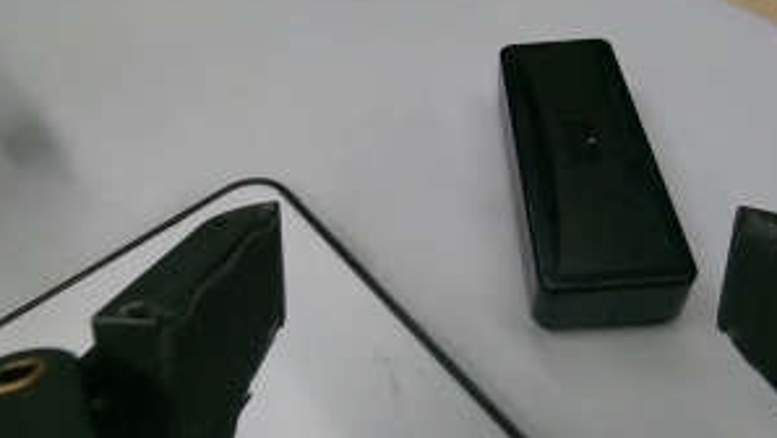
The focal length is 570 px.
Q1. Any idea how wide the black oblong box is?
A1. around 0.049 m

